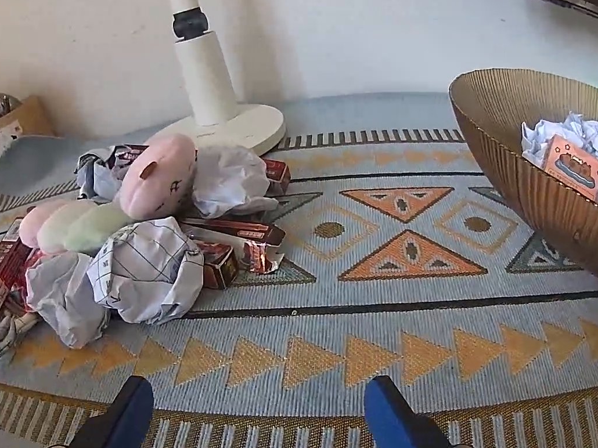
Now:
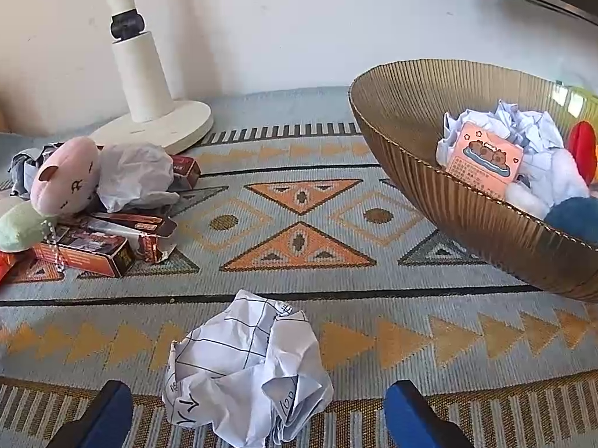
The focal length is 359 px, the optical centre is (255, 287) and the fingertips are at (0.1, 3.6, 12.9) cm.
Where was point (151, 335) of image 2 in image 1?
[278, 350]
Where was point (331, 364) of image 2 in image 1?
[469, 372]
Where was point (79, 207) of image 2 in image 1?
[169, 211]
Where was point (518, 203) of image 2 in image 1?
out of view
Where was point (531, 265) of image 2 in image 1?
out of view
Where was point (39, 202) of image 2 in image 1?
[131, 204]
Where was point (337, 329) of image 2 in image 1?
[469, 337]
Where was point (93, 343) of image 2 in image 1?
[206, 361]
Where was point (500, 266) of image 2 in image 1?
[595, 271]
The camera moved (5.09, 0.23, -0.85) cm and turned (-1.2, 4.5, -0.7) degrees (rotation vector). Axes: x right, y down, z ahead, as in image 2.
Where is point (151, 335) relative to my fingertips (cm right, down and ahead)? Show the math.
Match in image 1: (278, 350)
Lens distortion: small
Corrected for the turn = (278, 350) rotated by (1.2, -4.5, 0.7) degrees = (249, 342)
Parallax in x = 249 - 151 = 98 px
Pixels from centre = 249 - 255 = -6 px
Depth = (focal length × move right - pixels from centre × move ahead) / parallax = (359 × 5.09 - (-6) × (-0.85)) / 98 = (1827.31 - 5.1) / 98 = 1822.21 / 98 = 18.6 cm
Right of the camera ≈ -5.6 cm
Down from the camera ≈ 2.6 cm
From the fingertips = (right, down, depth) - fingertips = (-5.6, 2.6, 18.6) - (0.1, 3.6, 12.9) = (-5.7, -1.0, 5.7) cm
Is that point where the fingertips would close? no
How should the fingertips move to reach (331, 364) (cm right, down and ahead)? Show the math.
Match in image 1: (469, 372)
Lens distortion: too large to triangulate
Depth ≈ 15.4 cm
Right of the camera ≈ 3.4 cm
Down from the camera ≈ 3.4 cm
From the fingertips = (right, down, depth) - fingertips = (3.4, 3.4, 15.4) - (0.1, 3.6, 12.9) = (3.3, -0.2, 2.5) cm
Is that point where the fingertips would close? no
